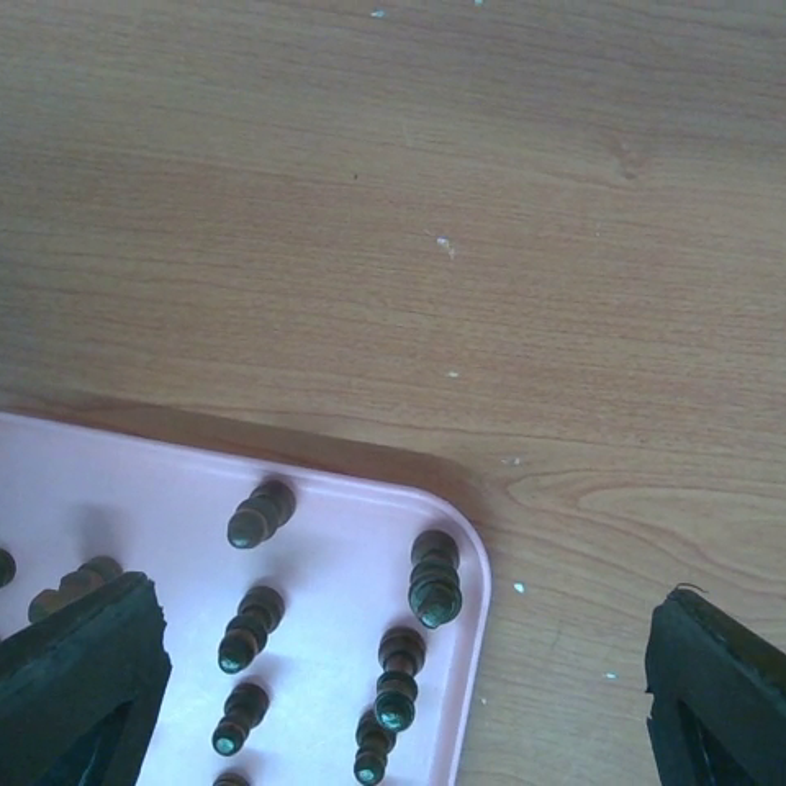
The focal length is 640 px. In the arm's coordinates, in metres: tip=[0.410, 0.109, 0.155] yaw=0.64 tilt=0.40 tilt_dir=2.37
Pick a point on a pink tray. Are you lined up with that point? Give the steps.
Pink tray: pixel (51, 492)
Going straight down, the gripper lands at: (438, 462)
Gap right in the image ≈ -0.149 m
Gap up in the image ≈ -0.015 m
Image right, in the arm's axes = (cos(yaw), sin(yaw)) = (cos(0.64), sin(0.64)) = (0.802, 0.597)
Image up, in the arm's axes = (-sin(yaw), cos(yaw)) = (-0.597, 0.802)
Move = gap right × image right + gap up × image up = -0.149 × (0.802, 0.597) + (-0.015) × (-0.597, 0.802) = (-0.111, -0.101) m
New position = tip + move = (0.410, 0.109) + (-0.111, -0.101) = (0.299, 0.008) m
Distance to move = √((-0.111)² + (-0.101)²) = 0.150 m
Lined up (within 0.02 m)? 0.150 ≥ 0.02, so no
